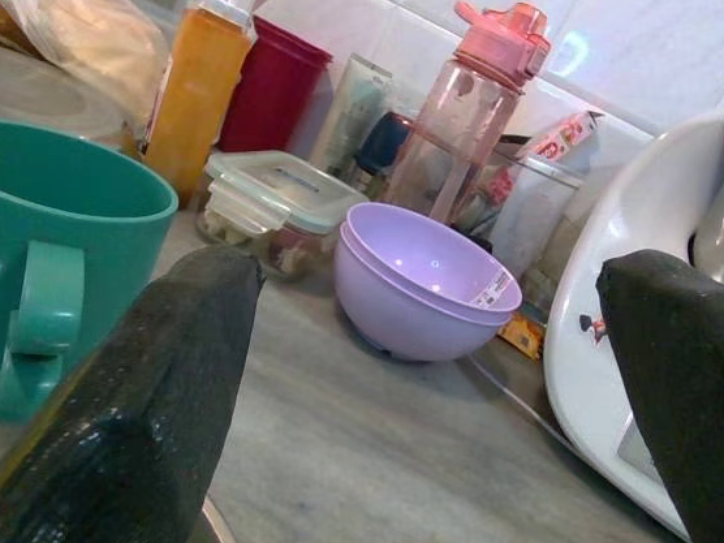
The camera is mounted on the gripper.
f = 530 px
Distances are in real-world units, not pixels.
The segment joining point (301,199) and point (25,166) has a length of 20.0cm.
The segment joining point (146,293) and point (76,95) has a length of 34.7cm.
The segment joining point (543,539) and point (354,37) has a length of 55.5cm.
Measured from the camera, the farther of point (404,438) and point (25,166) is point (404,438).
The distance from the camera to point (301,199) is 39.3cm.
